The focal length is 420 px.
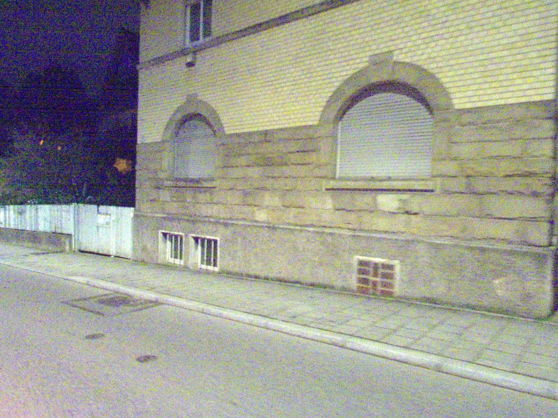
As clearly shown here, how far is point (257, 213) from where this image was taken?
27.1ft

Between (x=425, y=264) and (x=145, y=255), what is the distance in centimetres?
718

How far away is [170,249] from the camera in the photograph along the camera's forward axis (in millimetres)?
10415

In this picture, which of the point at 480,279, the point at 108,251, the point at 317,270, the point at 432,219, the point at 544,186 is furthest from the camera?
the point at 108,251

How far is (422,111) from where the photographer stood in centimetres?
644

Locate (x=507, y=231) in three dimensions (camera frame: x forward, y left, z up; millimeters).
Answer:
(5504, -2923, -276)

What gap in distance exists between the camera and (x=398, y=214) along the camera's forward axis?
640cm

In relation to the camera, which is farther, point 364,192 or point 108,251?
point 108,251

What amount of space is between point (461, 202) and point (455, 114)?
1.19 m

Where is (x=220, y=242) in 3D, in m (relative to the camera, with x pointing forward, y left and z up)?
(8.83, 1.23, -0.68)

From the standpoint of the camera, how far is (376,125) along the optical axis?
6923mm

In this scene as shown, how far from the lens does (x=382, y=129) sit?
6853 mm

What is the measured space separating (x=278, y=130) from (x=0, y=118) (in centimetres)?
2851

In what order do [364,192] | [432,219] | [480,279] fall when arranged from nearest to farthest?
[480,279] → [432,219] → [364,192]

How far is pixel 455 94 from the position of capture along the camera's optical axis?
19.5ft

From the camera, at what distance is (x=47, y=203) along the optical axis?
15811 mm

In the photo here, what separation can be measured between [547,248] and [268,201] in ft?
14.7

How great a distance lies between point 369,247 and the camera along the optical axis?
666cm

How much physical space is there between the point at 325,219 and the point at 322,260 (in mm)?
680

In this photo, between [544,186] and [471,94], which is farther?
[471,94]

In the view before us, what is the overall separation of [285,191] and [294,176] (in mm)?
312

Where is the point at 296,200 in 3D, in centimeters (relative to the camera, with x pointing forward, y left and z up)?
(760, -31, 15)

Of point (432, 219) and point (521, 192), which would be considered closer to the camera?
point (521, 192)
